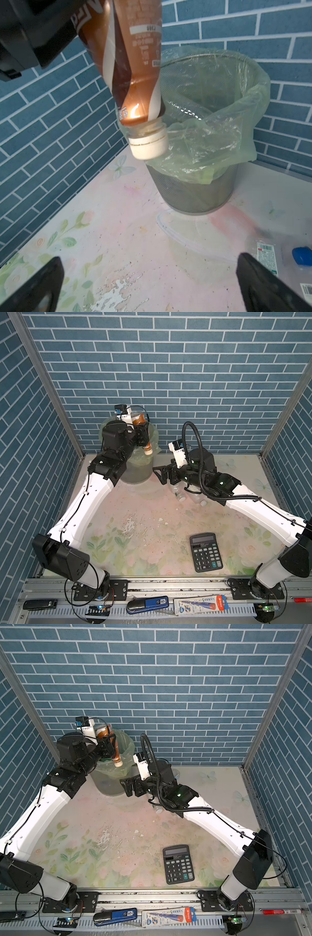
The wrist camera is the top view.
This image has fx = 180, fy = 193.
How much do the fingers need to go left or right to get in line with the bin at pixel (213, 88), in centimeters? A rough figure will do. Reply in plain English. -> The lateral move that lines the hand up with the bin at pixel (213, 88) is 16 centimeters right.
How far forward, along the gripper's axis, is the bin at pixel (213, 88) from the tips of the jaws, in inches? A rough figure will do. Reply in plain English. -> The fingertips would draw level with the bin at pixel (213, 88) after a forward move of 15 inches.
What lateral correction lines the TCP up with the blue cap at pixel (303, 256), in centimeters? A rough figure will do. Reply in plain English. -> Laterally, the blue cap at pixel (303, 256) lies away from the gripper tips by 28 centimeters right.
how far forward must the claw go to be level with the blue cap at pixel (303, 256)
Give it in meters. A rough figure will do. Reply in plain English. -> The fingertips would draw level with the blue cap at pixel (303, 256) after a forward move of 0.15 meters.
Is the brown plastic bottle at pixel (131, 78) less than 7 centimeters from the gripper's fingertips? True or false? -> false
